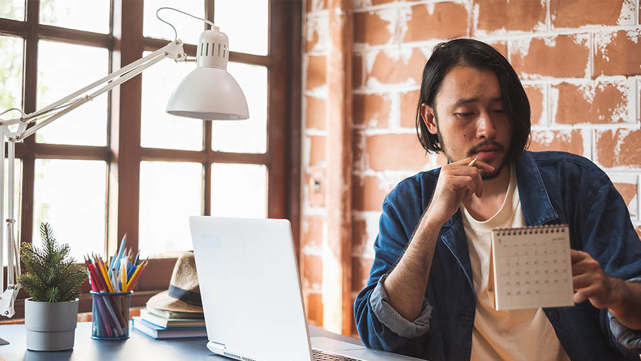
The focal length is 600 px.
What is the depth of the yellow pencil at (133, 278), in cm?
149.1
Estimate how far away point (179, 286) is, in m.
1.535
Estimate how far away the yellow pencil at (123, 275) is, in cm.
147.3
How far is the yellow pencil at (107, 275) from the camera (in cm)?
145.1
